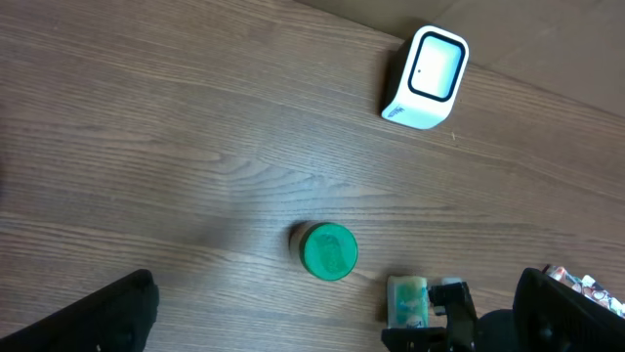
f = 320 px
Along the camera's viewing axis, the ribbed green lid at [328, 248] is 366 millimeters out.
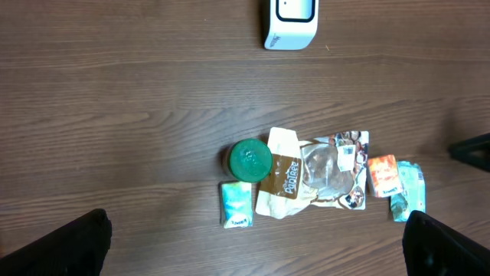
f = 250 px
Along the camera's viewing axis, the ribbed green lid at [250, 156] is 369 millimeters out.
